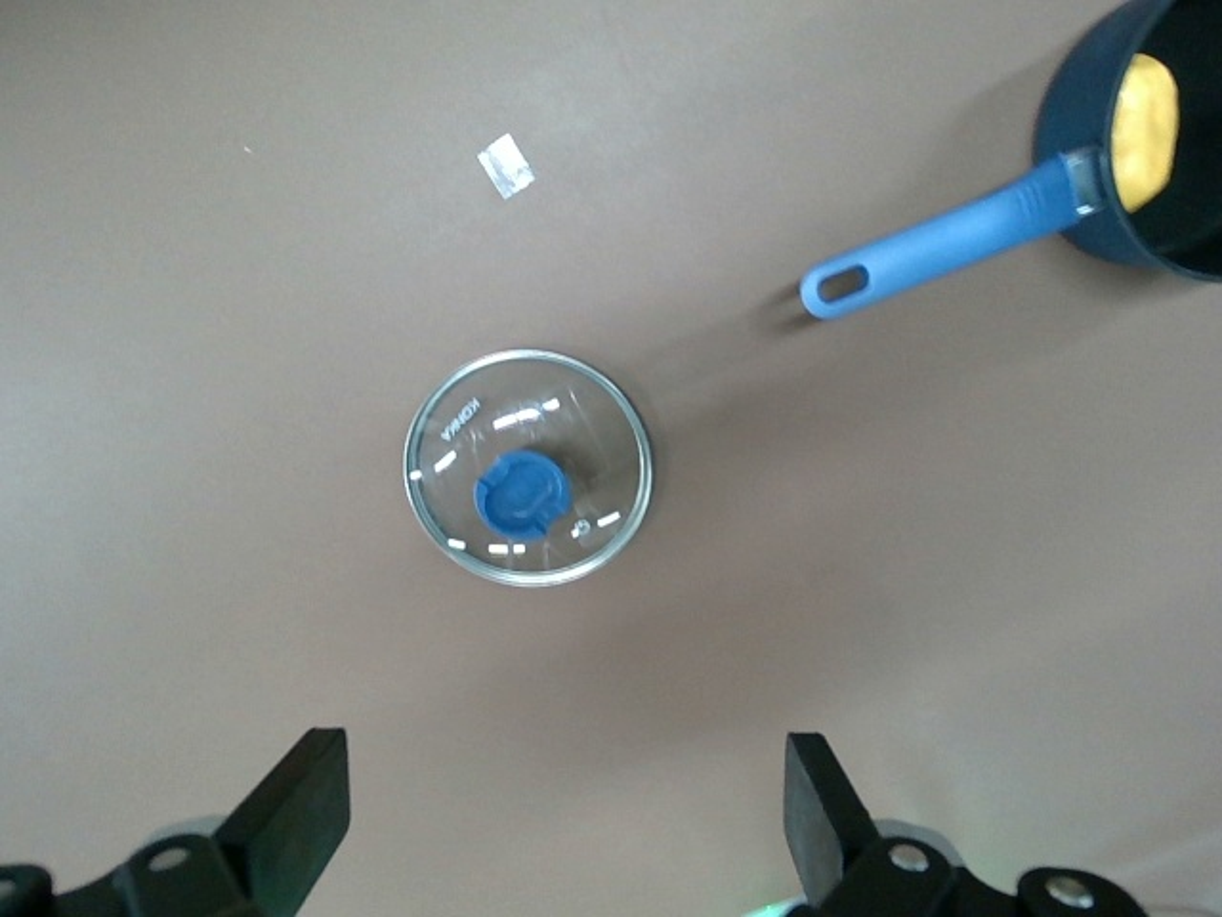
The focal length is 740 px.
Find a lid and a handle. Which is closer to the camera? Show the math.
Lid: pixel (527, 463), depth ≈ 46.3 cm
Handle: pixel (1041, 205), depth ≈ 39.2 cm
Comparison: 39.2 < 46.3
Closer to the camera: handle
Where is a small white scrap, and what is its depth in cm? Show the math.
Location: (503, 161)
Edges: (491, 143), (521, 188)
Size in pixels = sqrt((521 - 491)^2 + (188 - 143)^2) = 54 px
Actual size ≈ 3.2 cm
Distance from the camera = focal length * actual size / size in pixels = 740 * 3.2 / 54 = 43.9 cm
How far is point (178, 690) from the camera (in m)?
0.572
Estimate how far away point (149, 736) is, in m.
0.585
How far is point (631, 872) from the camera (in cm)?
63.1
